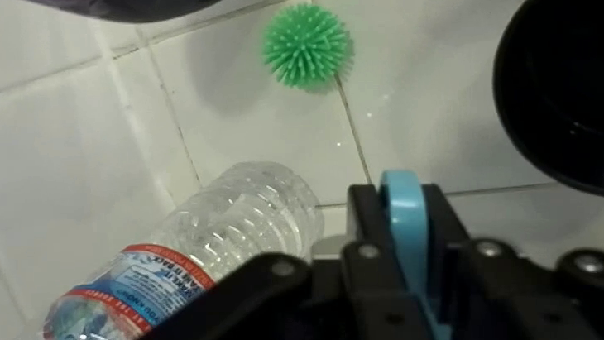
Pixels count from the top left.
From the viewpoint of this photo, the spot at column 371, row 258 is 5 in away.
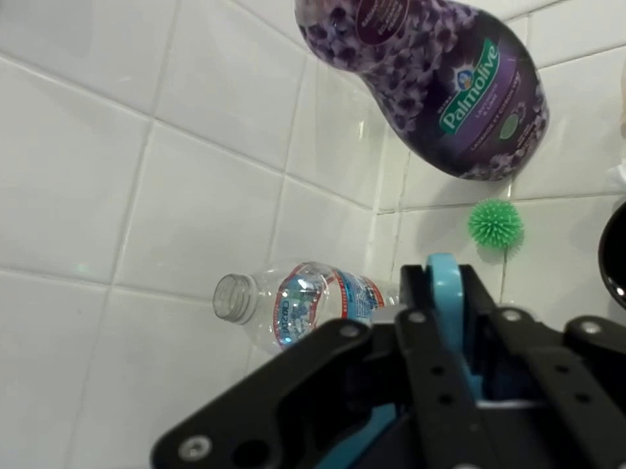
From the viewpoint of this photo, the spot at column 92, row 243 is 12 in away.
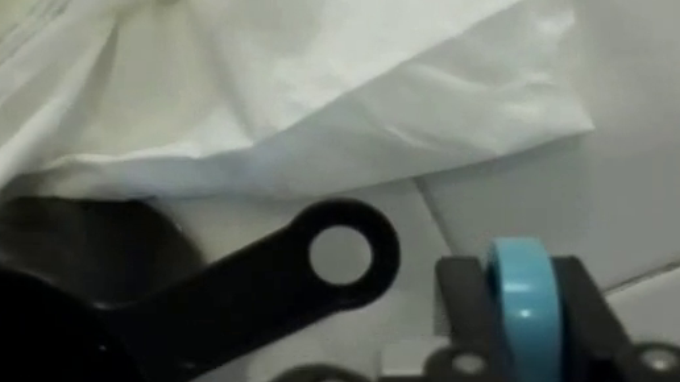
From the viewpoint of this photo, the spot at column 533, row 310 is 6 in away.
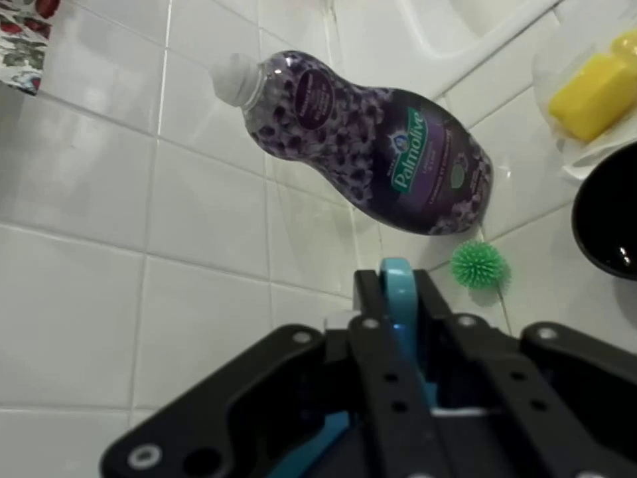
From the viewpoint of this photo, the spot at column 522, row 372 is 4 in away.
